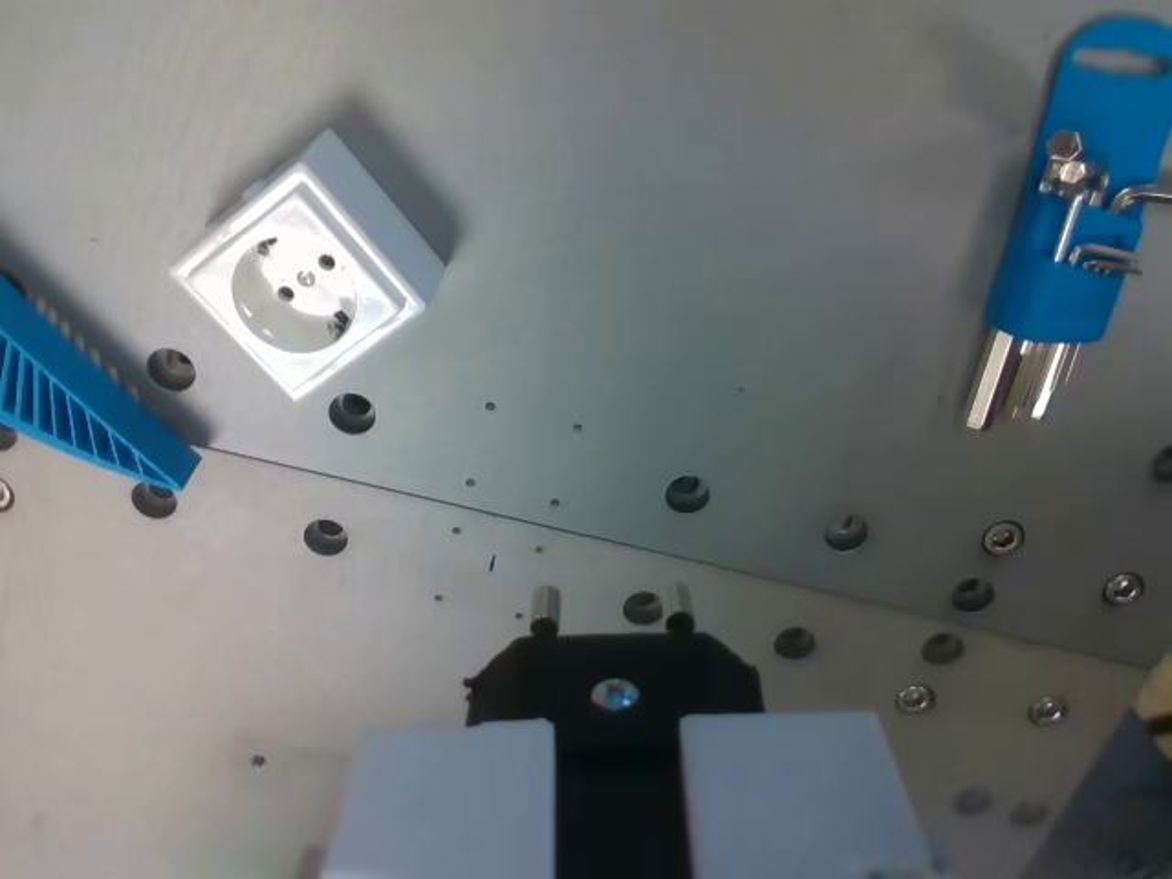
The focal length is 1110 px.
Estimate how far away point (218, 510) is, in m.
0.469
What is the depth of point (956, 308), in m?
0.428
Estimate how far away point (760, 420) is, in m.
0.449
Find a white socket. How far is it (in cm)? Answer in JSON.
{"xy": [315, 270], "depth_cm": 38.2}
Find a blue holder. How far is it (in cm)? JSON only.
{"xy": [59, 398], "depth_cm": 41.2}
